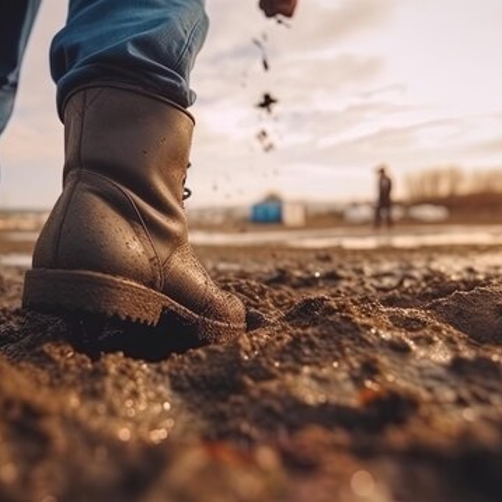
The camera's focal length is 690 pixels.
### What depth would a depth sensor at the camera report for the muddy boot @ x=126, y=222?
Approximately 658 millimeters

